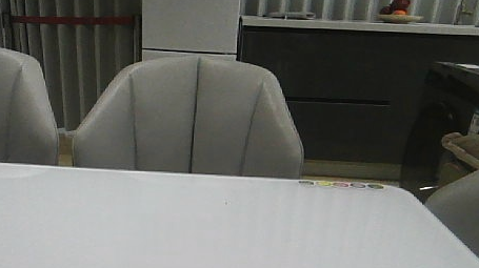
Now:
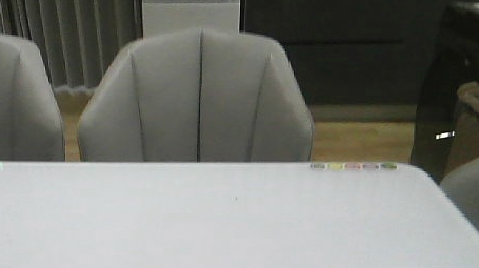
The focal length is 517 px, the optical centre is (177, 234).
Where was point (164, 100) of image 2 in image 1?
[160, 120]
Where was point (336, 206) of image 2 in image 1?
[324, 214]
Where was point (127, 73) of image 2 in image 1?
[126, 90]
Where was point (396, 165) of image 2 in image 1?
[382, 186]
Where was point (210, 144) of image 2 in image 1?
[202, 164]
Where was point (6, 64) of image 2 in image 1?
[7, 76]
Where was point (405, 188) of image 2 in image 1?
[392, 204]
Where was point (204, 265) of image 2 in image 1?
[192, 254]
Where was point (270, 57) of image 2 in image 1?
[263, 84]
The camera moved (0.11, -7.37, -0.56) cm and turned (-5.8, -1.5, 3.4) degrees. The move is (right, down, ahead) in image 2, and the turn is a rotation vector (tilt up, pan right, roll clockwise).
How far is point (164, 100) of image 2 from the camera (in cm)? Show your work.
Same point in image 1: (160, 120)
Lens distortion: small
With the camera's turn undone = (160, 120) rotated by (5.8, 1.5, -3.4) degrees = (165, 65)
Shift in y = 65 - 100 = -35 px
Pixels from centre = 65 - 234 = -169 px
Depth = (focal length * move down - pixels from centre * move ahead) / shift = (517 * (-7.37) - (-169) * (-0.56)) / (-35) = (-3810.29 - 94.64) / (-35) = -3904.93 / (-35) = 111.6 cm
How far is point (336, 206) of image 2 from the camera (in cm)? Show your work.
Same point in image 1: (324, 214)
Lens distortion: small
With the camera's turn undone = (324, 214) rotated by (5.8, 1.5, -3.4) degrees = (337, 152)
Shift in y = 152 - 206 = -54 px
Pixels from centre = 152 - 234 = -82 px
Depth = (focal length * move down - pixels from centre * move ahead) / shift = (517 * (-7.37) - (-82) * (-0.56)) / (-54) = (-3810.29 - 45.92) / (-54) = -3856.21 / (-54) = 71.4 cm
